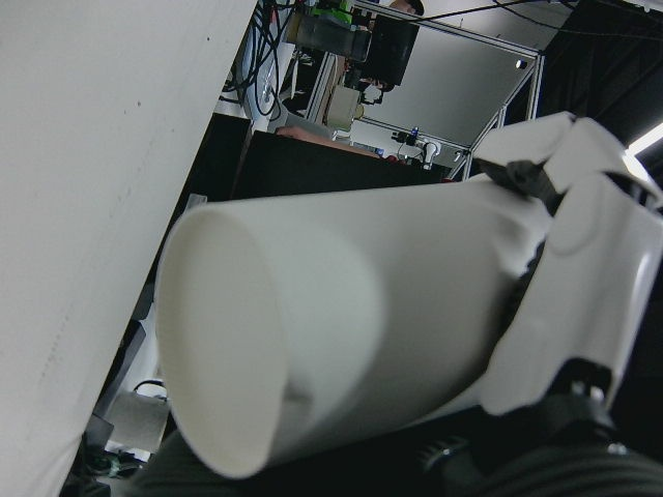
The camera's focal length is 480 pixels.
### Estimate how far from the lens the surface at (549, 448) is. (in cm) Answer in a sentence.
Along the camera's viewing axis, the surface at (549, 448) is 7.9 cm out.

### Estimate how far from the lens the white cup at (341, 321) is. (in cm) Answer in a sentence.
Along the camera's viewing axis, the white cup at (341, 321) is 8.9 cm out.

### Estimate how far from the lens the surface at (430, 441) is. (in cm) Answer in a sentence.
Along the camera's viewing axis, the surface at (430, 441) is 10.0 cm out.

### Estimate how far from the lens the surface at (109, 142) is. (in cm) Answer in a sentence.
Along the camera's viewing axis, the surface at (109, 142) is 38.1 cm out.

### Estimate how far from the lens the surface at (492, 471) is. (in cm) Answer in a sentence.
Along the camera's viewing axis, the surface at (492, 471) is 8.7 cm out.

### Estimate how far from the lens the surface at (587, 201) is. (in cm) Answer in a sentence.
Along the camera's viewing axis, the surface at (587, 201) is 9.2 cm out.

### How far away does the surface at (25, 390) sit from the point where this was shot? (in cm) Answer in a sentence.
Along the camera's viewing axis, the surface at (25, 390) is 36.1 cm out.

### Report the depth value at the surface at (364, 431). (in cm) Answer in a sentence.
The distance between the lens and the surface at (364, 431) is 10.0 cm.

